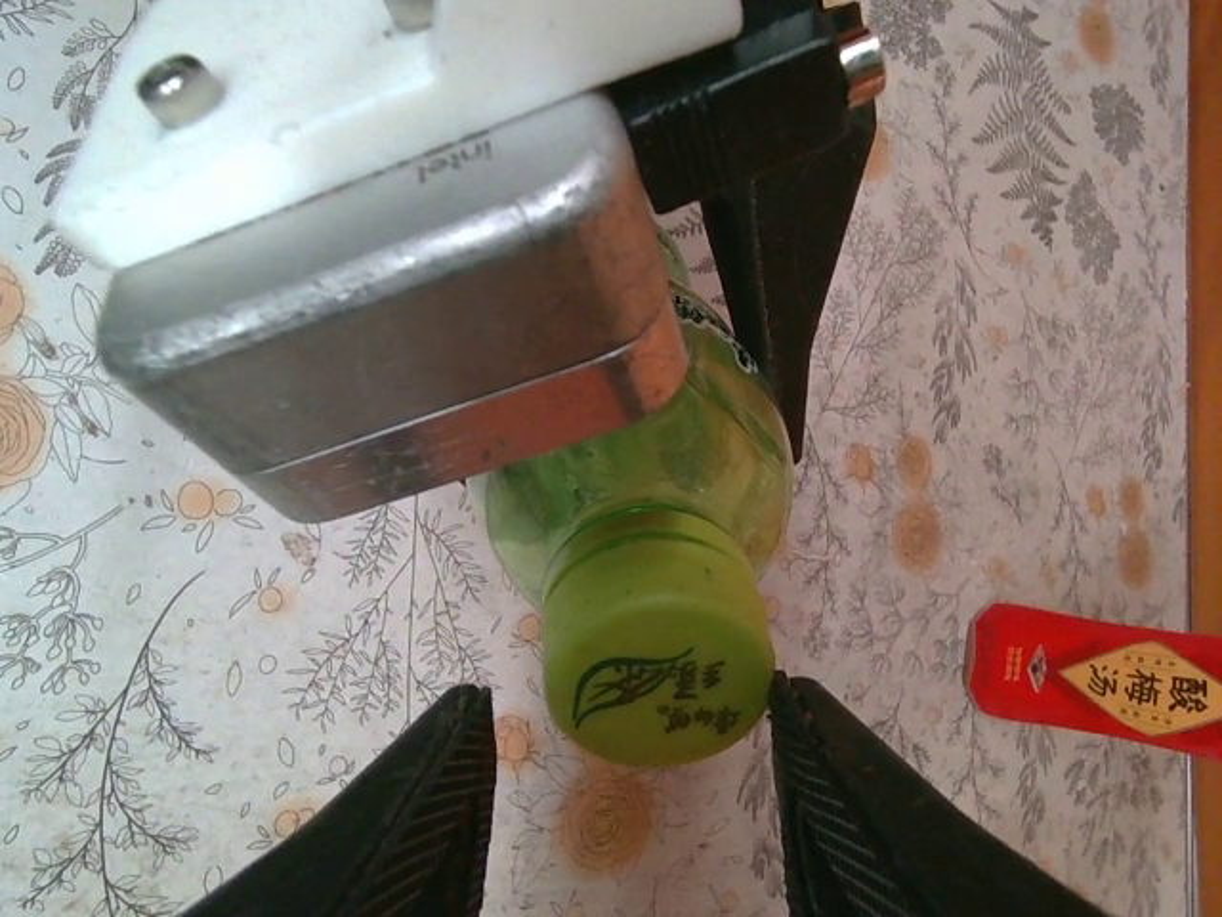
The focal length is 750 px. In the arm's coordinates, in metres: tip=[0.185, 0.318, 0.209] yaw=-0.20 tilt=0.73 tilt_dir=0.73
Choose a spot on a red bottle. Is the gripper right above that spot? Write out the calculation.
Red bottle: pixel (1100, 679)
Spot straight below the gripper: (629, 714)
Error right in the picture: about 0.314 m
Error up in the picture: about -0.050 m (measured parallel to the ground, though from here the point appears above the landing spot)
Picture right, in the arm's axes = (cos(yaw), sin(yaw)) = (cos(-0.20), sin(-0.20)) = (0.980, -0.199)
Picture up, in the arm's axes = (-sin(yaw), cos(yaw)) = (0.199, 0.980)
Move = error right * picture right + error up * picture up = 0.314 * (0.980, -0.199) + (-0.050) * (0.199, 0.980) = (0.298, -0.111) m
New position = tip + move = (0.185, 0.318) + (0.298, -0.111) = (0.483, 0.207) m
Distance to move = sqrt(0.298^2 + (-0.111)^2) = 0.318 m
Lined up (within 0.02 m)? 0.318 >= 0.02, so no
